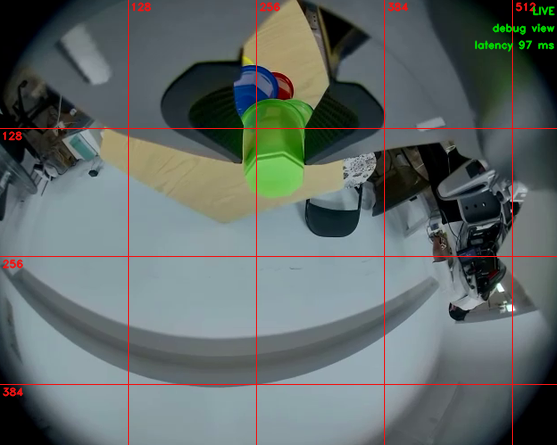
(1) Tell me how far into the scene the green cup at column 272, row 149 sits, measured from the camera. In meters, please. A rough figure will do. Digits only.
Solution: 0.10
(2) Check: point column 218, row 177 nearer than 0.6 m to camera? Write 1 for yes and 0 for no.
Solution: 1
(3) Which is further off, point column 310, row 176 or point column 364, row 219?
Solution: point column 364, row 219
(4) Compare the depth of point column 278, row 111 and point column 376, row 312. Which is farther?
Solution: point column 376, row 312
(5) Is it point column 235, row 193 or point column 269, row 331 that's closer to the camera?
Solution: point column 235, row 193
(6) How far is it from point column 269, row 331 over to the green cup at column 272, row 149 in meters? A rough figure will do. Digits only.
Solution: 0.75
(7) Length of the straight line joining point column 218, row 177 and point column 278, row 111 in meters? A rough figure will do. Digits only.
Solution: 0.33
